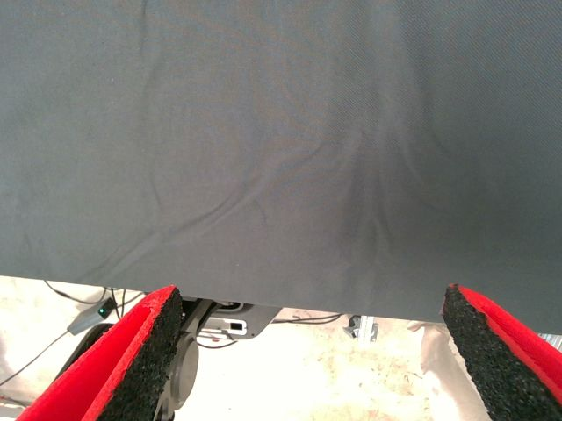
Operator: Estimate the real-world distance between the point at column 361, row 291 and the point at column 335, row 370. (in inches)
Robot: approximately 63.1in
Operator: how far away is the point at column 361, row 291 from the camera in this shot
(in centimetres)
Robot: approximately 26.8cm
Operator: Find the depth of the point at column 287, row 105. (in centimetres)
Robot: approximately 21.2cm
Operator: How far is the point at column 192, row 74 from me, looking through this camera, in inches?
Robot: approximately 8.2in
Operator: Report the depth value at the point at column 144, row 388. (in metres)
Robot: approximately 0.071m
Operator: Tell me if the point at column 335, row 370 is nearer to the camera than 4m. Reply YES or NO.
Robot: YES
